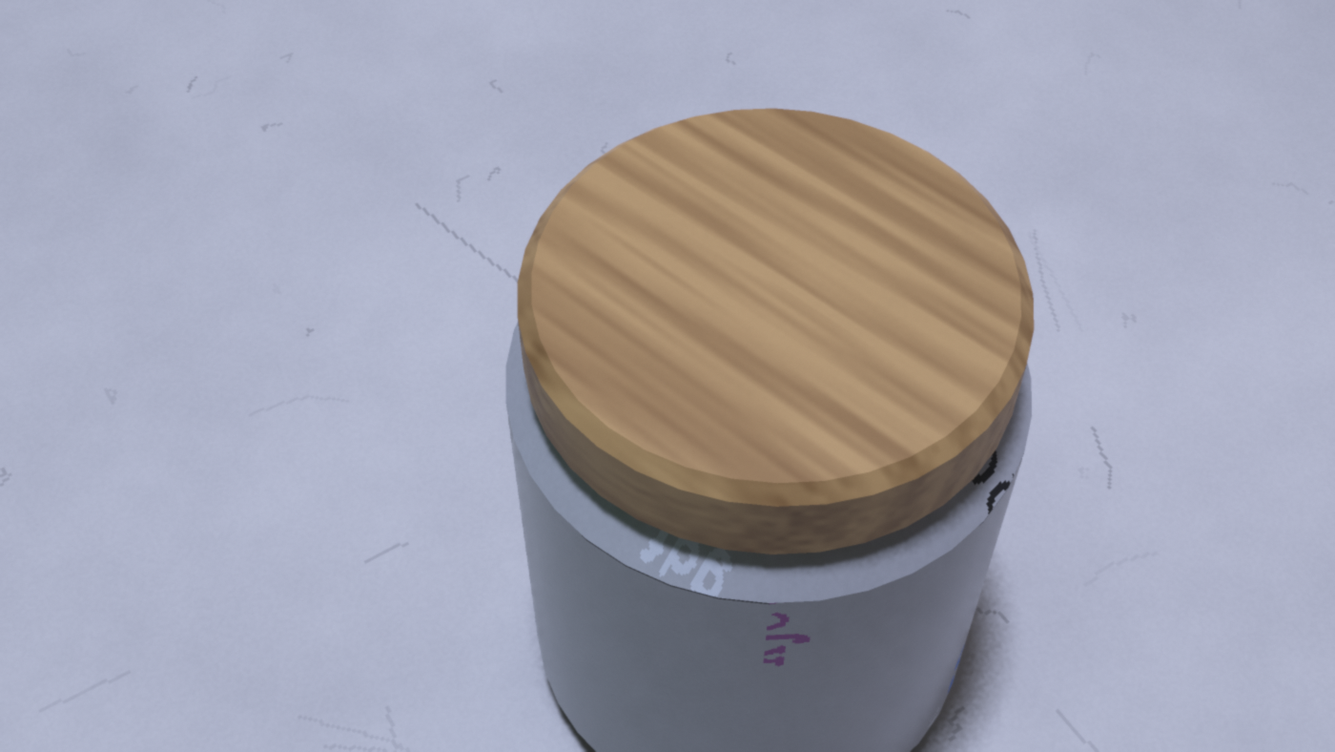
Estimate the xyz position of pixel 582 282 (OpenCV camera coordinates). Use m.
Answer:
(-0.011, -0.012, 0.210)

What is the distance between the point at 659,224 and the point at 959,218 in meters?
0.040

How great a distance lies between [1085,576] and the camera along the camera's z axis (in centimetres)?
29.2

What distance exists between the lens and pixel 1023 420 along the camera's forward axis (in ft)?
0.721

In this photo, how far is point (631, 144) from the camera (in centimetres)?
22.5

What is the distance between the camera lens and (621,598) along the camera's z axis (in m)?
0.216

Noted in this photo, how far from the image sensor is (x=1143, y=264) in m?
0.337

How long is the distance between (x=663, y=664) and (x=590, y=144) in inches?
6.43

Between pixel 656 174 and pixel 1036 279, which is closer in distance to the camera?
pixel 656 174

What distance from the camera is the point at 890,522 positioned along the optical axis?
0.200m

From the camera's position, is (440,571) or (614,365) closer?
(614,365)

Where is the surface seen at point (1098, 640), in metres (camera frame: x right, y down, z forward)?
(0.076, 0.047, 0.284)

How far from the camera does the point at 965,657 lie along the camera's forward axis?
0.927ft

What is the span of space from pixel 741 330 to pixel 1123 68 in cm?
20.5

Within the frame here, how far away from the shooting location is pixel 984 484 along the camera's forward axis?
212mm

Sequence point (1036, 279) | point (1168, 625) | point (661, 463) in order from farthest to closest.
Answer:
point (1036, 279) → point (1168, 625) → point (661, 463)

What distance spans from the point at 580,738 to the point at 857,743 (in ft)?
0.171

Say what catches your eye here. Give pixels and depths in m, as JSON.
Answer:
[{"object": "jar", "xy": [765, 432], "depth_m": 0.195}]
